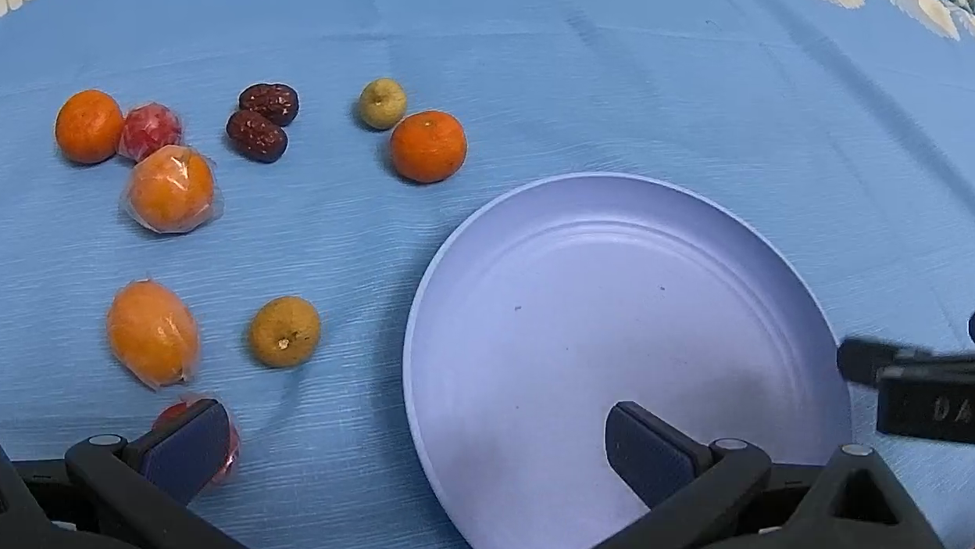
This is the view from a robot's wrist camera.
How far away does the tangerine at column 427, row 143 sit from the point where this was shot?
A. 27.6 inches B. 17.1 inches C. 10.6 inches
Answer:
C
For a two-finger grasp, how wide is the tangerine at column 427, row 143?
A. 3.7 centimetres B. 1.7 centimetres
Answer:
A
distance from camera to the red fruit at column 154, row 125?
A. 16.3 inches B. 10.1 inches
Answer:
B
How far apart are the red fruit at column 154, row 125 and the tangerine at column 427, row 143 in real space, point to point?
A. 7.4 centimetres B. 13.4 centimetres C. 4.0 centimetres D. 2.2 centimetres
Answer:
B
